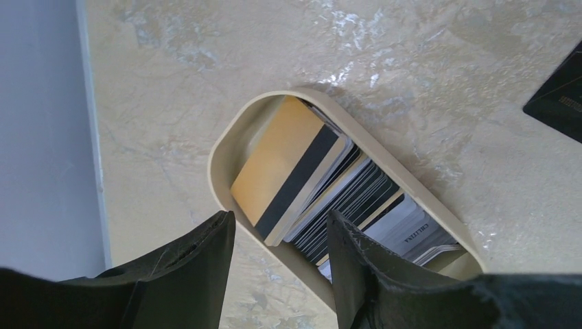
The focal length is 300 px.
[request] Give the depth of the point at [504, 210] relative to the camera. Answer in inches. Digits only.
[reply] 7.5
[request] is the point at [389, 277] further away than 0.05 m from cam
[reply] Yes
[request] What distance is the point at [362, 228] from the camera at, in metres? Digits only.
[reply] 0.191
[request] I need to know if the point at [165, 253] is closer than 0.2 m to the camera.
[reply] Yes
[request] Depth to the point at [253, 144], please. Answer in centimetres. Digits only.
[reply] 22.0
